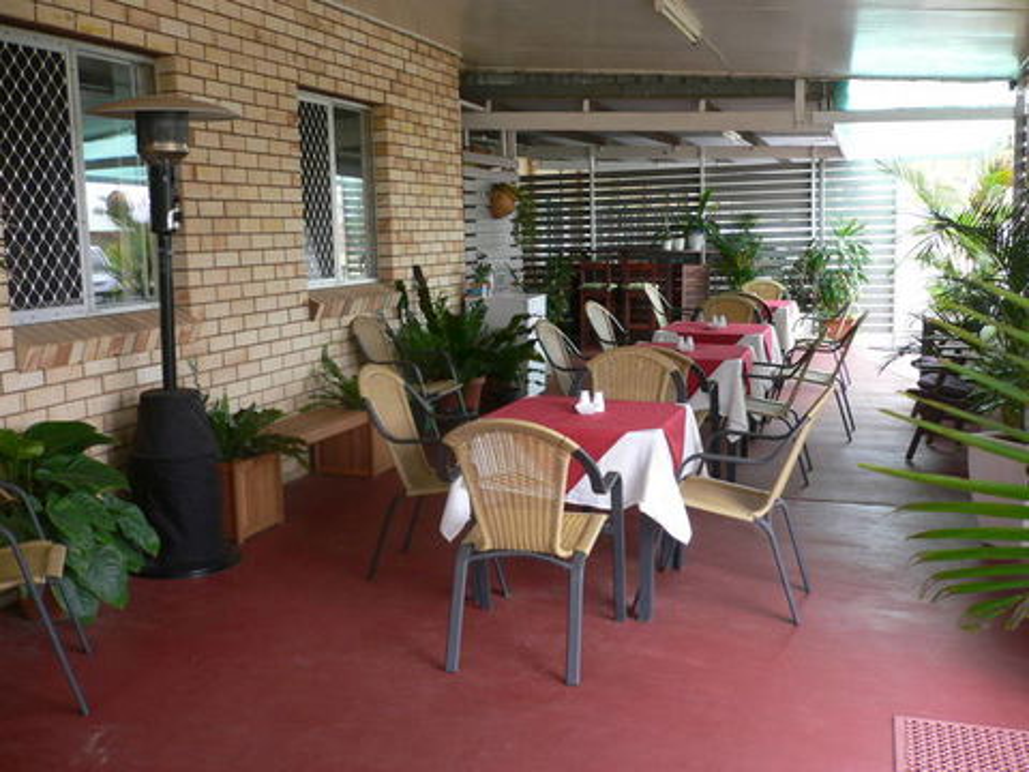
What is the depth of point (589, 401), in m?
4.27
